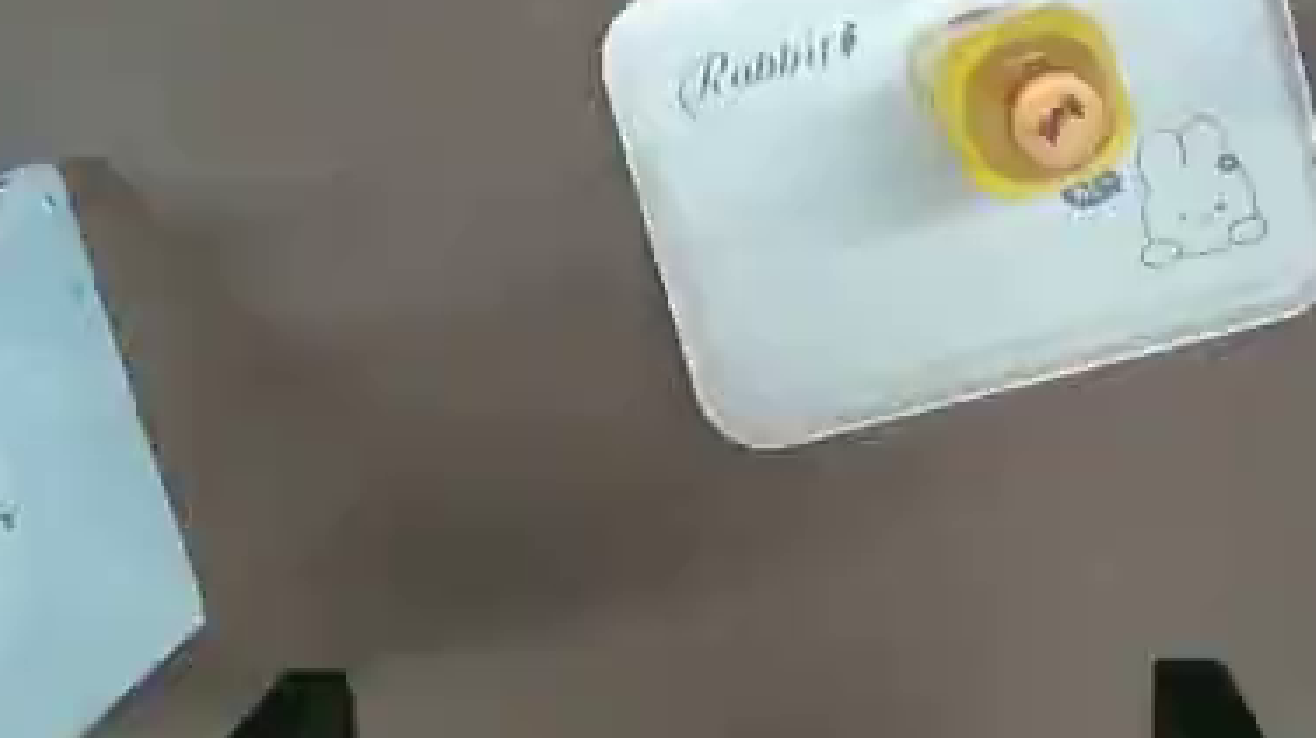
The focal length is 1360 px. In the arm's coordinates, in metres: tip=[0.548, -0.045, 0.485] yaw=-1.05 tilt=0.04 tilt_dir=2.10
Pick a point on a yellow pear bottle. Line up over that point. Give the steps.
Yellow pear bottle: at (1030, 106)
Where the gripper would land: (864, 197)
Gap right in the picture ≈ 0.056 m
Gap up in the picture ≈ 0.052 m
Picture right, in the arm's axes = (cos(yaw), sin(yaw)) = (cos(-1.05), sin(-1.05)) = (0.498, -0.867)
Picture up, in the arm's axes = (-sin(yaw), cos(yaw)) = (0.867, 0.498)
Move = gap right * picture right + gap up * picture up = 0.056 * (0.498, -0.867) + 0.052 * (0.867, 0.498) = (0.073, -0.023) m
New position = tip + move = (0.548, -0.045) + (0.073, -0.023) = (0.621, -0.068) m
Length of the move = sqrt(0.073^2 + (-0.023)^2) = 0.077 m
Lined up before moving (within 0.02 m)? 0.077 >= 0.02, so no
